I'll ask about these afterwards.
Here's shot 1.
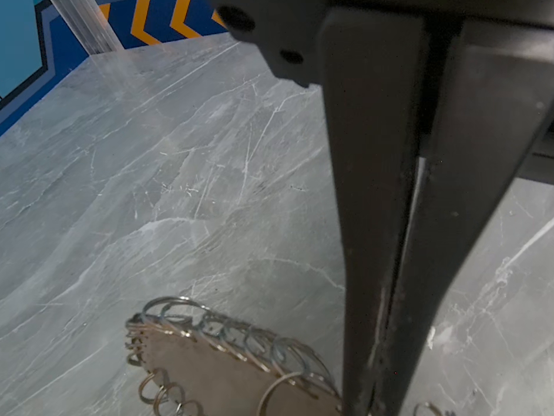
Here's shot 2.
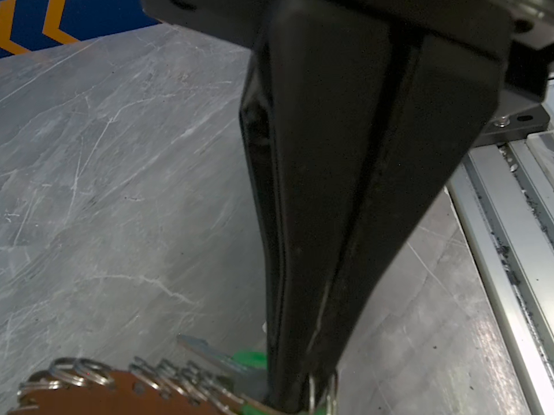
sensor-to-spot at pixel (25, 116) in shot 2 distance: 474 millimeters
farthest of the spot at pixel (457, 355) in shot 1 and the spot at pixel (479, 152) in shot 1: The spot at pixel (457, 355) in shot 1
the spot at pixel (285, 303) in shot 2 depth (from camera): 83 millimeters
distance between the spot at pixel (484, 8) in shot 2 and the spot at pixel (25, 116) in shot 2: 512 millimeters
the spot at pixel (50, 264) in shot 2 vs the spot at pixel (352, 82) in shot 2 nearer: The spot at pixel (352, 82) in shot 2
